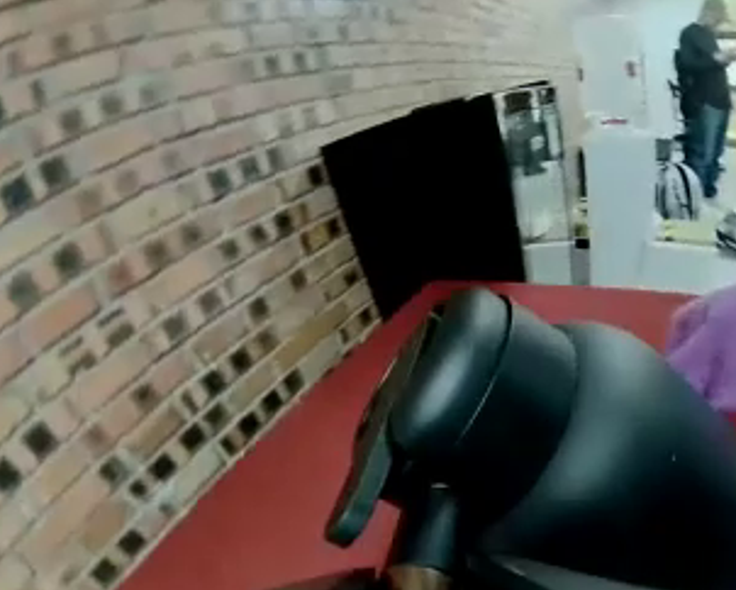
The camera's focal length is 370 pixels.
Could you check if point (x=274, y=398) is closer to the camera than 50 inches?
Yep.
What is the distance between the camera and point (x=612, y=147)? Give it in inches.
It's roughly 49.8 inches from the lens.
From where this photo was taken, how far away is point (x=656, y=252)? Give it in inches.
Close to 56.2 inches.
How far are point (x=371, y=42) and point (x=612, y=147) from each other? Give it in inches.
They're about 39.7 inches apart.
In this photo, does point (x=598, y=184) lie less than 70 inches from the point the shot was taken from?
Yep.
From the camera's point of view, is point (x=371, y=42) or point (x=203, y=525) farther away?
Point (x=371, y=42) is farther.
